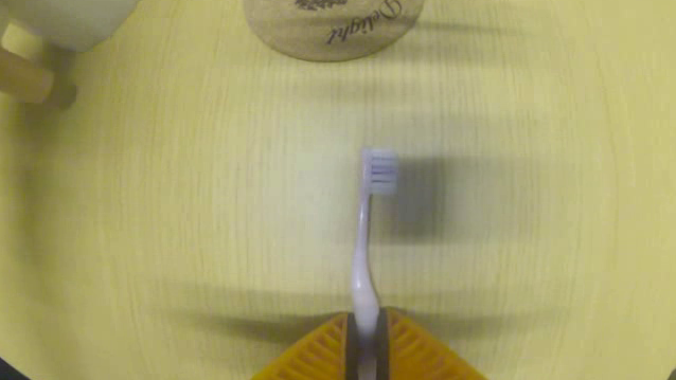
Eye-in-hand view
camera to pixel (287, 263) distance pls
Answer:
16.8 cm
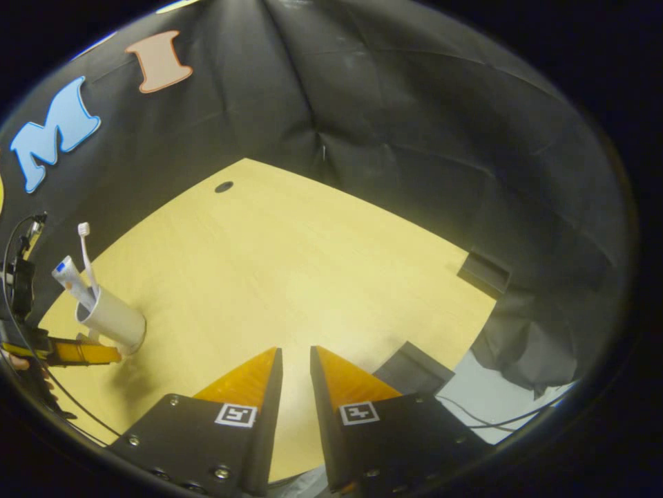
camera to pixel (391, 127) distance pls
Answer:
52.5 cm
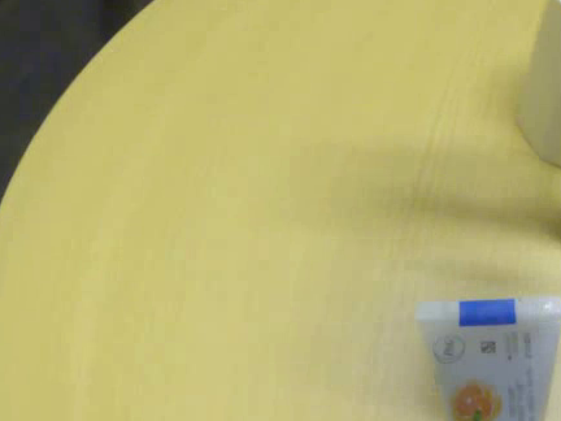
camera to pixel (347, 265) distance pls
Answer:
19.7 cm
